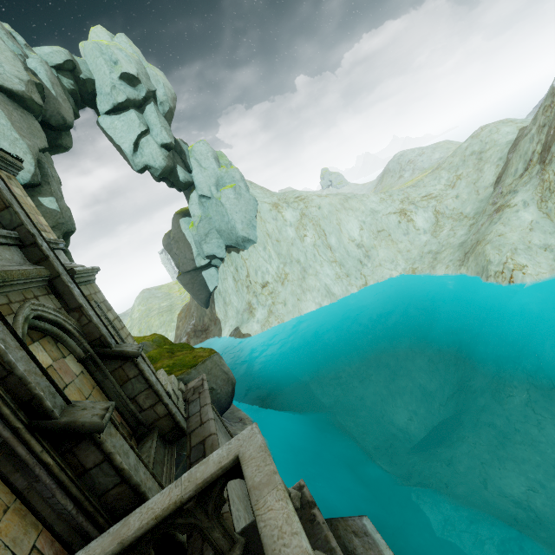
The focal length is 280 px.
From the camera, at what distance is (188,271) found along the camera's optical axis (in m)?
32.8

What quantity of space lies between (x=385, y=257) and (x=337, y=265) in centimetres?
425

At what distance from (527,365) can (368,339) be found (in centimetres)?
1053

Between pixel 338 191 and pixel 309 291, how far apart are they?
5671 centimetres

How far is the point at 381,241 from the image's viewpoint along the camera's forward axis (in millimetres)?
25531

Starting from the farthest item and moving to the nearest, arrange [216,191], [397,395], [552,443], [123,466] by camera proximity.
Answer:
[216,191]
[397,395]
[552,443]
[123,466]

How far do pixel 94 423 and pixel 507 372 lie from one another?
1945 centimetres

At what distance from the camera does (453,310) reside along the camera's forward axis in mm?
19219

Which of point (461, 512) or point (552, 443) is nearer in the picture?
point (461, 512)

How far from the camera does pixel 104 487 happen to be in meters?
4.05

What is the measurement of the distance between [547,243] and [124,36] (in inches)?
1421

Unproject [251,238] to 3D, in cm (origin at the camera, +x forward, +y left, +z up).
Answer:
(2855, 263, 397)

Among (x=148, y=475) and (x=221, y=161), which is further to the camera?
(x=221, y=161)

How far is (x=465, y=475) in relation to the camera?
1292cm

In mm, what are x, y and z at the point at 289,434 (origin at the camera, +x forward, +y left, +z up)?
(14992, -632, -8457)

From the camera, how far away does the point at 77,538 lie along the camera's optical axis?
3.77 metres

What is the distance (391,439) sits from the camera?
59.5 ft

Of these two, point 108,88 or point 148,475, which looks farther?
point 108,88

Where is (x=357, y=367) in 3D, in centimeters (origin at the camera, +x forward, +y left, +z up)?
(2275, -658, -736)

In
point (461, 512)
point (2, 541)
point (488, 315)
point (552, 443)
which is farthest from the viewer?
point (488, 315)

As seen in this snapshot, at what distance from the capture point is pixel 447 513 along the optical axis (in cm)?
1086

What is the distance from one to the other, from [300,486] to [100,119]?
94.9 feet

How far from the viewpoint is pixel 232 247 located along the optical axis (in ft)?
98.7
